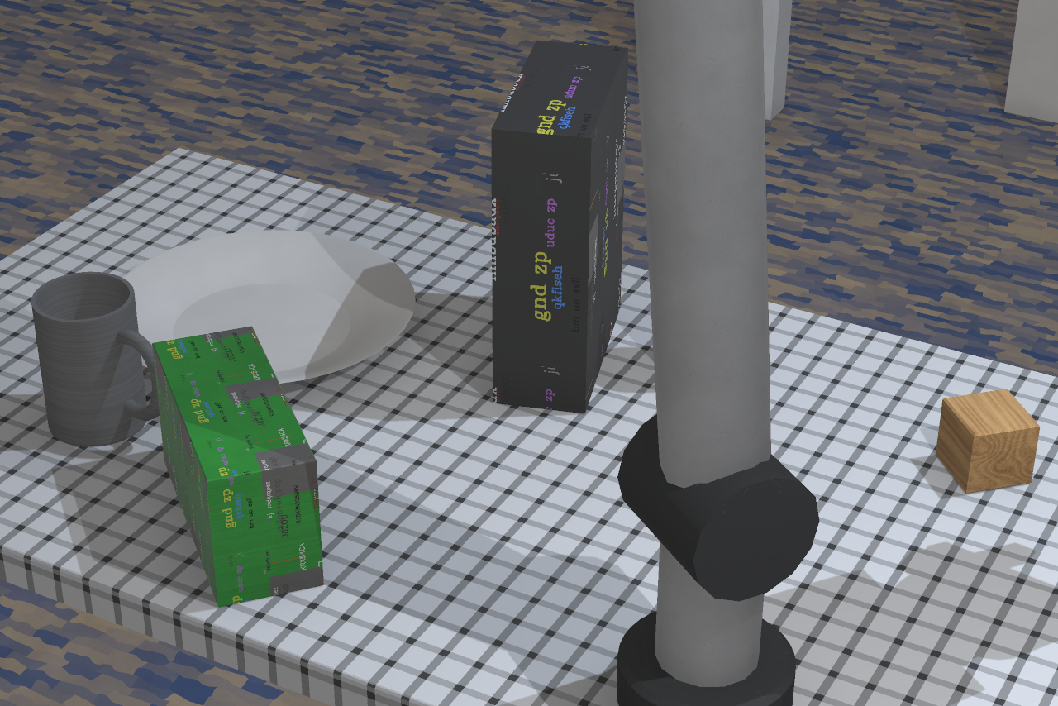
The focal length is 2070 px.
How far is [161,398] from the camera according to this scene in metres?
1.346

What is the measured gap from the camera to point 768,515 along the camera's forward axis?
1078 mm

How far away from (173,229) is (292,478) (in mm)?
500

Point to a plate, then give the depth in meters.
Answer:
[278,293], 1.578 meters

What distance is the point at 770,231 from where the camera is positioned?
10.324 feet

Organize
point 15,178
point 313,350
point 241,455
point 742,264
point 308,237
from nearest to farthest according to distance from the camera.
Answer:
point 742,264 → point 241,455 → point 313,350 → point 308,237 → point 15,178

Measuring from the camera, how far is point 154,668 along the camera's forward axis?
2.272 m

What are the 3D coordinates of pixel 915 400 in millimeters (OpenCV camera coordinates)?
(272, 33, 1462)

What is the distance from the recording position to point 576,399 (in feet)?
4.723

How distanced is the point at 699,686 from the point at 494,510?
24.6cm

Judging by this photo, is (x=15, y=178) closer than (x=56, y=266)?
No

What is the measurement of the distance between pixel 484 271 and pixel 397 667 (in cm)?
47.6

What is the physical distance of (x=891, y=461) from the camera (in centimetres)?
139.7

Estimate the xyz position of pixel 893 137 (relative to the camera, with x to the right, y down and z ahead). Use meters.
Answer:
(0.603, -0.356, 3.429)

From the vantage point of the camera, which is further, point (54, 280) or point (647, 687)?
point (54, 280)

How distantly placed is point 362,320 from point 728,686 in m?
0.502

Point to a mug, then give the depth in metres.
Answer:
(92, 359), 1.372 metres

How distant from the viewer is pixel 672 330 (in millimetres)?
1030

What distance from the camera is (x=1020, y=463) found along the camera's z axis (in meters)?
1.363
